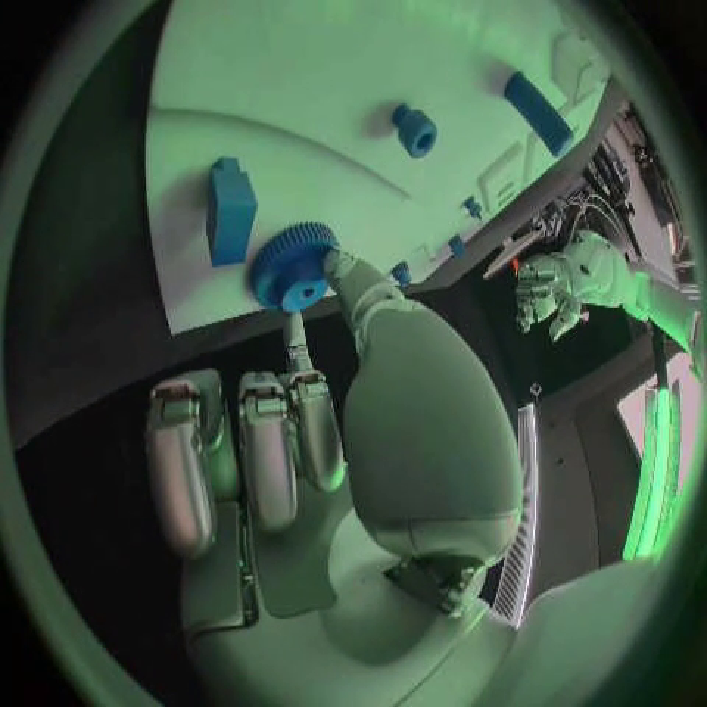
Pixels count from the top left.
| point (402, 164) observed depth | 0.078 m |
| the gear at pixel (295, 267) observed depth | 0.103 m |
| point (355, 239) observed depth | 0.137 m |
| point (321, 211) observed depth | 0.097 m |
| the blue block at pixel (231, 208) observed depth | 0.043 m |
